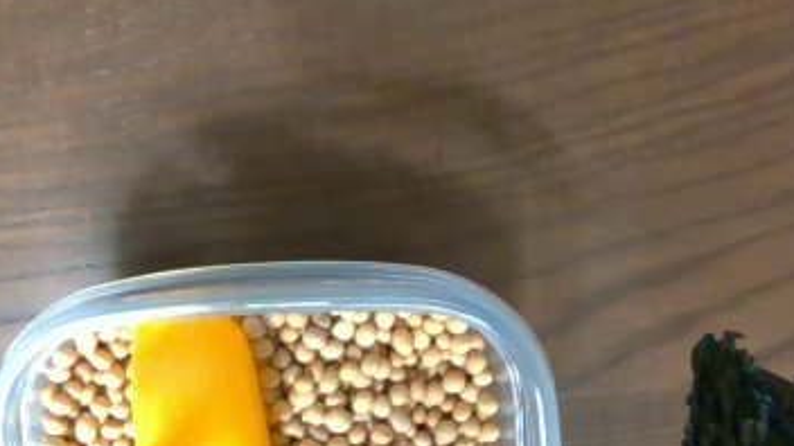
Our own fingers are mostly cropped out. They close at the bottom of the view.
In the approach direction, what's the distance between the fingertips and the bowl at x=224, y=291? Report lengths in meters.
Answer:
0.097
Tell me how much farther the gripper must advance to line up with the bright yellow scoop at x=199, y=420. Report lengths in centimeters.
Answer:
7.8
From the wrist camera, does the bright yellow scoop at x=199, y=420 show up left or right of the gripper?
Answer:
left
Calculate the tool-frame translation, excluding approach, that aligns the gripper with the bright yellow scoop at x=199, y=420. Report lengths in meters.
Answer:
left: 0.026, then down: 0.069
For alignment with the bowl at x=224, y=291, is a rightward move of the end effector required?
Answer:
no
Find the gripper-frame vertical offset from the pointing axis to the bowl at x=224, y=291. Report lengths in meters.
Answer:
down: 0.041
